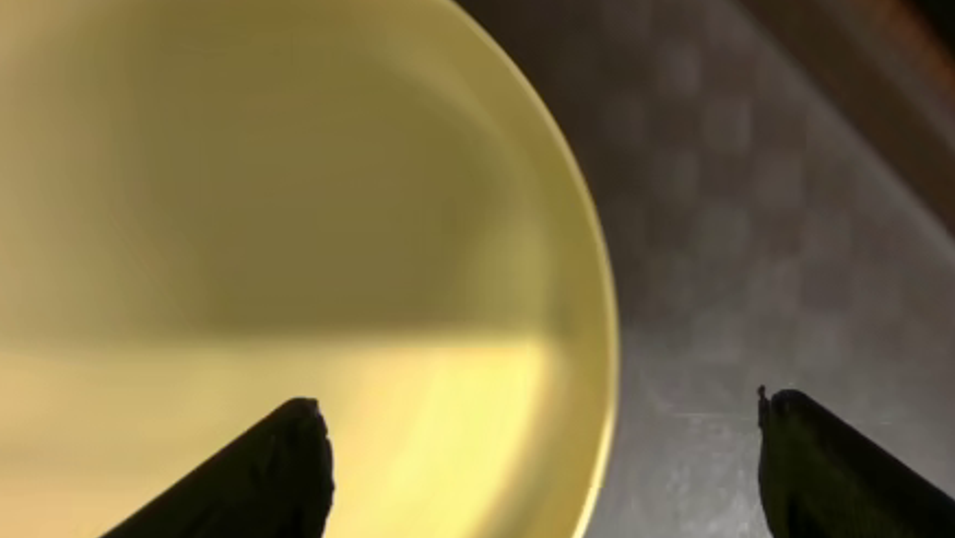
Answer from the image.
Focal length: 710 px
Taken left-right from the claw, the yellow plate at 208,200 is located 7 centimeters left.
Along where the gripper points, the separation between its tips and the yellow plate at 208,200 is 8 centimeters.
